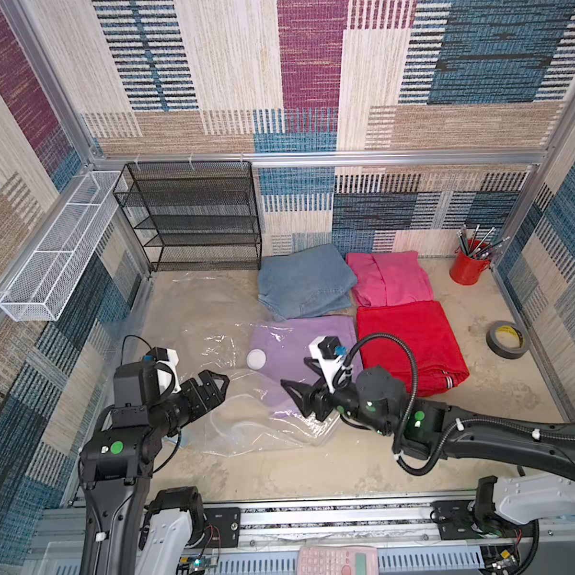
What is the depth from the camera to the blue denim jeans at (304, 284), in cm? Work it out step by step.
Actual size: about 29.5 cm
Edge pixels: (257, 297), (352, 271)
Size in the image = sqrt((352 - 257)^2 + (297 - 271)^2) = 98 px
Focal length: about 360 px
Depth = focal length * actual size / size in the image = 360 * 29.5 / 98 = 108.4 cm
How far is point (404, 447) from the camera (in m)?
0.546
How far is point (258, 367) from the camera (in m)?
0.954
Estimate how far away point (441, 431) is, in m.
0.531
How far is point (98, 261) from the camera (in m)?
0.995
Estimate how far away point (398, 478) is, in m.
0.812
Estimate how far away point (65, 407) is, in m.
0.849
